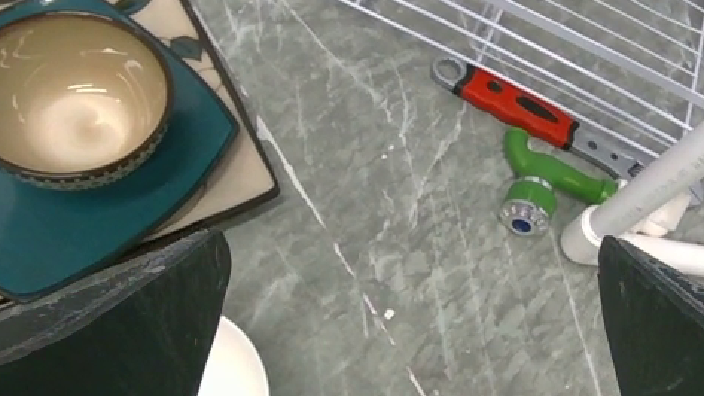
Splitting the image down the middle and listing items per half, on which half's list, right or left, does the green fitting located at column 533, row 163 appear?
Right.
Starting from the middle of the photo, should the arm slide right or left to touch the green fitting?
Right.
